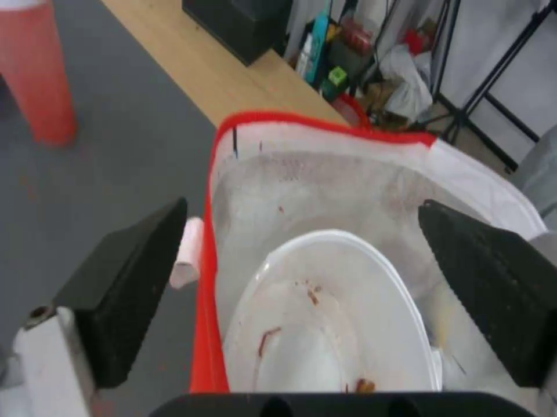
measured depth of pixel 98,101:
49 cm.
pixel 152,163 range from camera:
47 cm.
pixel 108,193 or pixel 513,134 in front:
Pixel 108,193.
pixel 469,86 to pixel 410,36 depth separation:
36 cm.
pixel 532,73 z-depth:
216 cm.
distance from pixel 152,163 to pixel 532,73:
285 cm.
